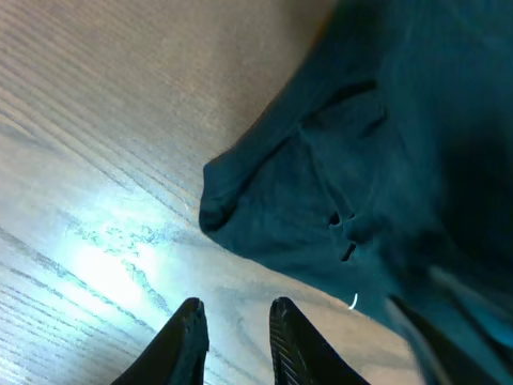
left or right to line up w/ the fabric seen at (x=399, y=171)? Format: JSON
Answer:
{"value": "right"}
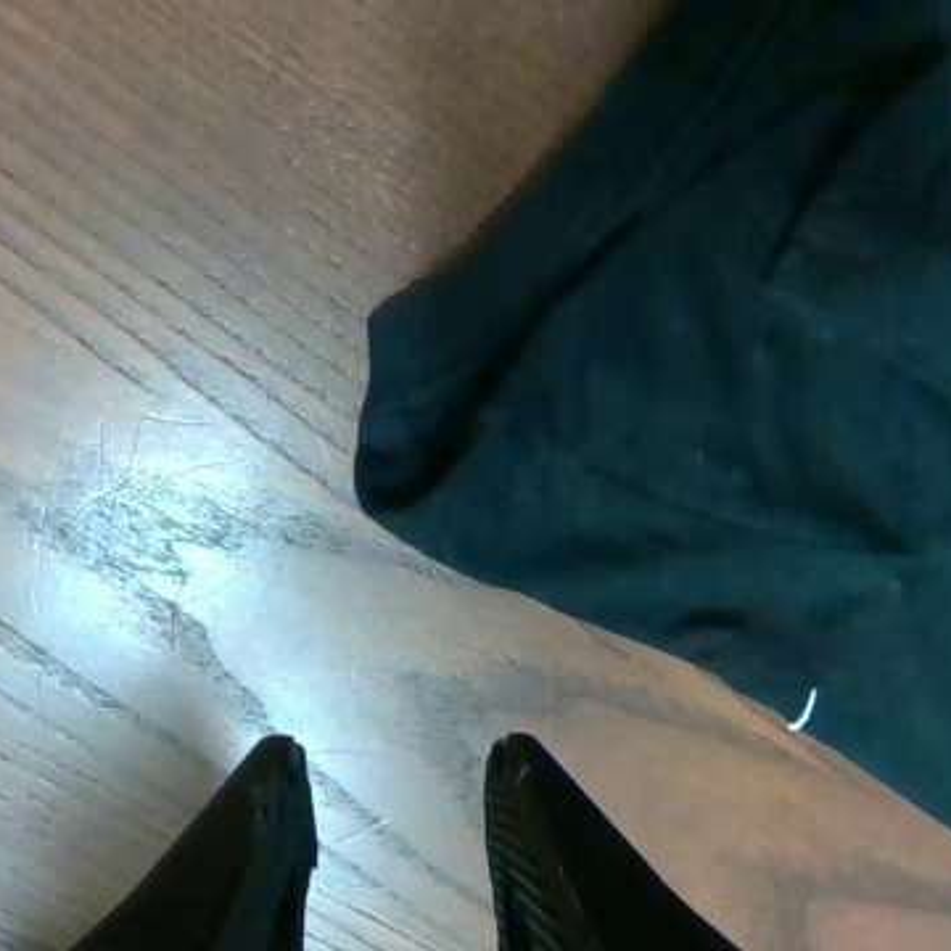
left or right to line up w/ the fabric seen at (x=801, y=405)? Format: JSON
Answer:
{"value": "right"}
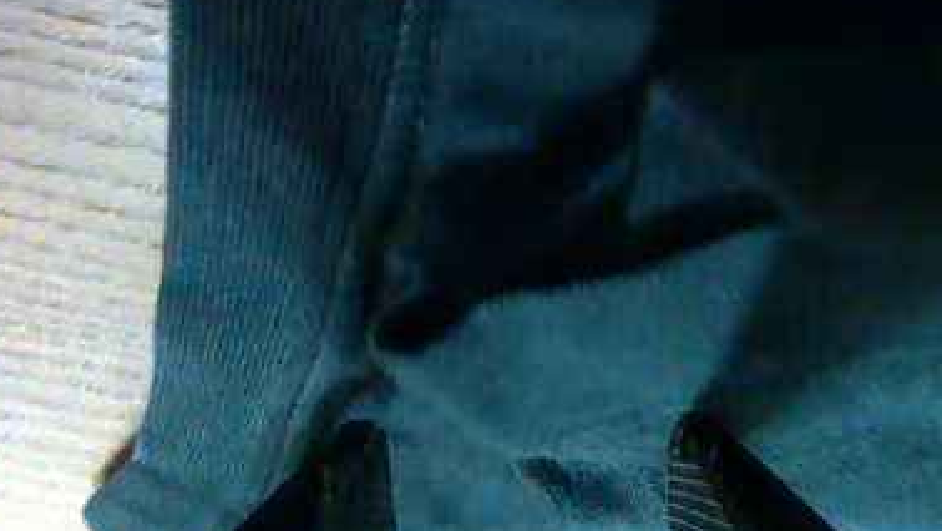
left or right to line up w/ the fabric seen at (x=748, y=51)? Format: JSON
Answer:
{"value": "right"}
